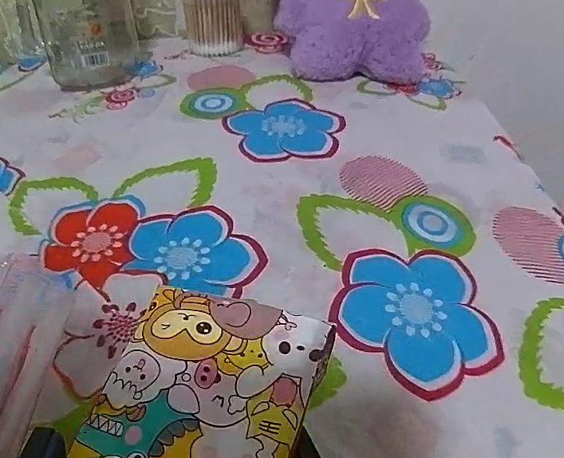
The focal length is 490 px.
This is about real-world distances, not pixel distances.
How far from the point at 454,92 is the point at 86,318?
358 mm

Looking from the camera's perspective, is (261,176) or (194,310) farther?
(261,176)

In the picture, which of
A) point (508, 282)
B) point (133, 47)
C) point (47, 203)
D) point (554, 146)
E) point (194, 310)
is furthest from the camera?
point (554, 146)

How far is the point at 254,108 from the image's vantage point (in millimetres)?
364

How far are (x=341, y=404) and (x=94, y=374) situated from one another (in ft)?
0.33

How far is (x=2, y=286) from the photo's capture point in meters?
0.13

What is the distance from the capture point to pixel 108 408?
4.01 inches

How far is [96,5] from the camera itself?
1.197 ft

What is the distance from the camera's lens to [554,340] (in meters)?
0.21

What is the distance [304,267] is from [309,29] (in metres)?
0.24

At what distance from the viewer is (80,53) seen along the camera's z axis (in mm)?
380

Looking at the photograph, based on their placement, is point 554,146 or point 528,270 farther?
point 554,146

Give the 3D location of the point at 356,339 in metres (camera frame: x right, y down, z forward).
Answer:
(0.032, 0.045, 0.202)

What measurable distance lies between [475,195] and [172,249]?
0.609 ft

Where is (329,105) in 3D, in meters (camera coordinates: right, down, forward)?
(0.040, -0.095, 0.374)

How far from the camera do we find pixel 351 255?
9.51 inches

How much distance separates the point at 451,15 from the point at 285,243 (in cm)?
43.1

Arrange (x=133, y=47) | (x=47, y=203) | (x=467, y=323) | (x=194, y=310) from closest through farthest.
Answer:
(x=194, y=310)
(x=467, y=323)
(x=47, y=203)
(x=133, y=47)

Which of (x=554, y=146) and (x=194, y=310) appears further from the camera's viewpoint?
(x=554, y=146)

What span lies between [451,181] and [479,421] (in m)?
0.17

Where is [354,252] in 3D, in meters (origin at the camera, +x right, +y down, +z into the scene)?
(0.036, 0.011, 0.244)

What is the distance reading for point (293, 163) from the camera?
0.30 meters

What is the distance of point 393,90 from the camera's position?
403mm
